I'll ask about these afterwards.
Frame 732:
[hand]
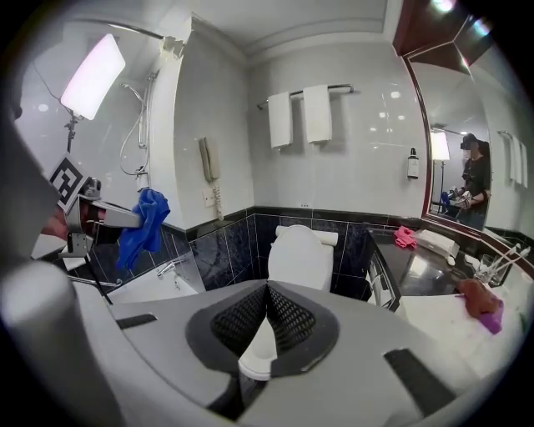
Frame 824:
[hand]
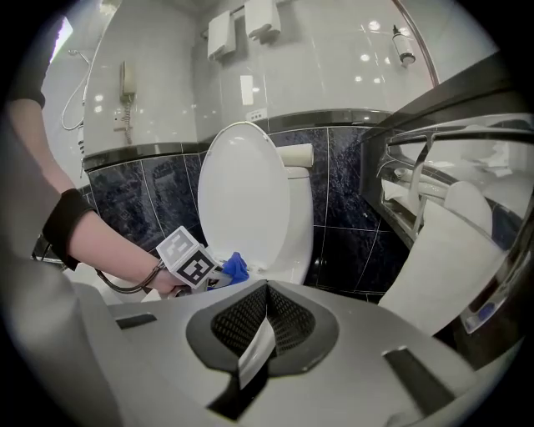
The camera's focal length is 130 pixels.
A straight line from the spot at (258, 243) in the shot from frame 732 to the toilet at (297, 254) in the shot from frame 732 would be 48.5 cm long.
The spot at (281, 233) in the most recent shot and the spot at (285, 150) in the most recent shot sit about 30.9 cm from each other.
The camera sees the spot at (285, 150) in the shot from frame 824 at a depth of 42.5 cm.
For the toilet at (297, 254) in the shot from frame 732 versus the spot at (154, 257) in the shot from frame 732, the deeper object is the spot at (154, 257) in the shot from frame 732.
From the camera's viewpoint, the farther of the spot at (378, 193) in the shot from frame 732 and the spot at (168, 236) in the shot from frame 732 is the spot at (168, 236) in the shot from frame 732.
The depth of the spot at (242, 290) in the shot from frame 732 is 8.8 cm.
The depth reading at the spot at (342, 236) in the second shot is 51.9 cm.
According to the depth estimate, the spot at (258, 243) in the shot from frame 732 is 110.3 cm from the camera.
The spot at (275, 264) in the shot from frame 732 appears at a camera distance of 75.7 cm.
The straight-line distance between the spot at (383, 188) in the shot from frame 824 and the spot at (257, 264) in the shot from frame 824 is 37.9 cm.
